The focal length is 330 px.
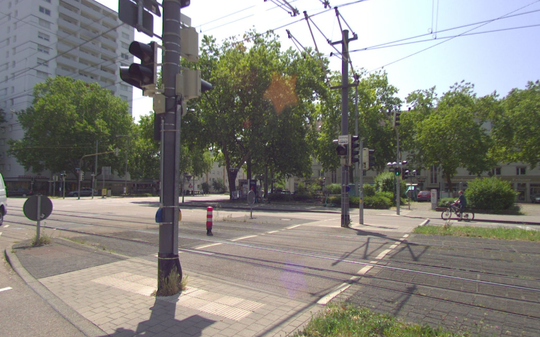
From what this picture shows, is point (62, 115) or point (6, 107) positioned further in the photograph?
point (6, 107)

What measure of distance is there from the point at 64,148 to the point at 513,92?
77.2 meters

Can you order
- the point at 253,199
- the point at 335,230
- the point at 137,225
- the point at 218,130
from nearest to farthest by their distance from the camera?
the point at 335,230
the point at 137,225
the point at 253,199
the point at 218,130

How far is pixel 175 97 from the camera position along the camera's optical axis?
14.4ft

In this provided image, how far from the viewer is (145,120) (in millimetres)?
37363

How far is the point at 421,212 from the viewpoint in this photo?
81.8 feet

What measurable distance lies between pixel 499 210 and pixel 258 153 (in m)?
19.0

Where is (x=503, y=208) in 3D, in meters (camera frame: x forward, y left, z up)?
(24.20, -16.06, -2.66)

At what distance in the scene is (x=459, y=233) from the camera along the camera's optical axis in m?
11.1

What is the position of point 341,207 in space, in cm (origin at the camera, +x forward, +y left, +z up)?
(2908, -608, -328)

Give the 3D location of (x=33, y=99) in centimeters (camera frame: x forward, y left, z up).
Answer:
(5691, 4208, 1194)

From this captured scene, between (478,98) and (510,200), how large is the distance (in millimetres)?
31707

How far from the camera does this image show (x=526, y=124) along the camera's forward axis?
149 feet

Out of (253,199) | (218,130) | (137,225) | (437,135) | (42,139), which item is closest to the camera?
(137,225)

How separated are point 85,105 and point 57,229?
53987mm

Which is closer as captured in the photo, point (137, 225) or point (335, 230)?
point (335, 230)

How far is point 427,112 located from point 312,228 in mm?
50037

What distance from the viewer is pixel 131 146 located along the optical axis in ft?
208

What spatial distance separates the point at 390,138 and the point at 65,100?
5793cm

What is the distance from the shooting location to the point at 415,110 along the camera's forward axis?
191 ft

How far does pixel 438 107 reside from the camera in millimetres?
53620

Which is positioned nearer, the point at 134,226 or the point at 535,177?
the point at 134,226

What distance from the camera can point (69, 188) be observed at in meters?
73.6
